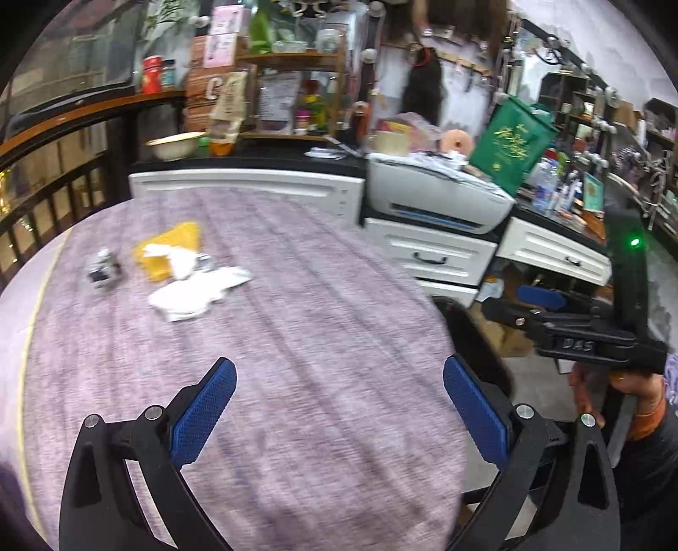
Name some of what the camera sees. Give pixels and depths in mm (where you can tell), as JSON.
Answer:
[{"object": "green bag", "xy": [511, 146], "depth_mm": 596}, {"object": "small crumpled grey-and-black wrapper", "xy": [104, 269]}, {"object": "yellow paper packet", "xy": [185, 235], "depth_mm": 297}]

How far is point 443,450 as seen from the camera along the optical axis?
15.7cm

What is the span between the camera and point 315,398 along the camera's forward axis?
0.186 m

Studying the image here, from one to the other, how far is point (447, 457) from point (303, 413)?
11.6 centimetres

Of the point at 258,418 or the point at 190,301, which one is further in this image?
the point at 190,301

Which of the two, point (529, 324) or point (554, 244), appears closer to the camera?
point (529, 324)

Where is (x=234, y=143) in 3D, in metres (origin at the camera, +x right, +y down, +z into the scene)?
(-0.300, -0.398, 0.617)

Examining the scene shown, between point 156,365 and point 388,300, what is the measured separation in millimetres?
247

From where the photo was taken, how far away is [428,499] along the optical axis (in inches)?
4.94

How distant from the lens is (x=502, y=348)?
1.058 m

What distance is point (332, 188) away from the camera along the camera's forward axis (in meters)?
0.640

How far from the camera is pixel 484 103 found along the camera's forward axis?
2.451ft

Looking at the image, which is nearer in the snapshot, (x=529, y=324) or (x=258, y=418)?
(x=529, y=324)

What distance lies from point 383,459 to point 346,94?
3.269 feet

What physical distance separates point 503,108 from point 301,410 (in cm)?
93.5

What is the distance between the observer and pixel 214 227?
14.50 inches

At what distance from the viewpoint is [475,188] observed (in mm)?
569

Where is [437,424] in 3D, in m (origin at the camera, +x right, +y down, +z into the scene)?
(0.078, 0.111, 0.175)
